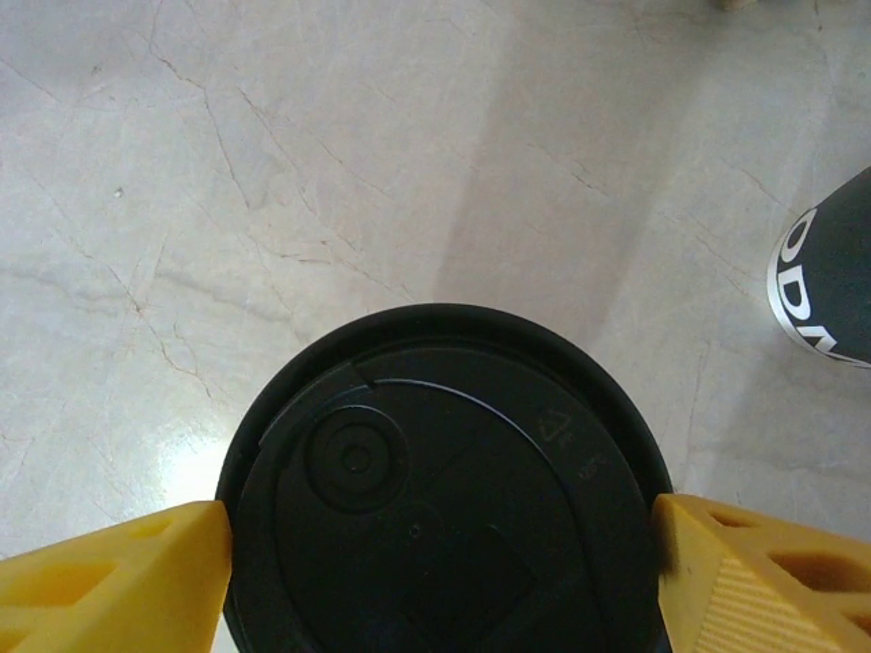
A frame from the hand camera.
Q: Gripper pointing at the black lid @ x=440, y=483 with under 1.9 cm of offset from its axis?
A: yes
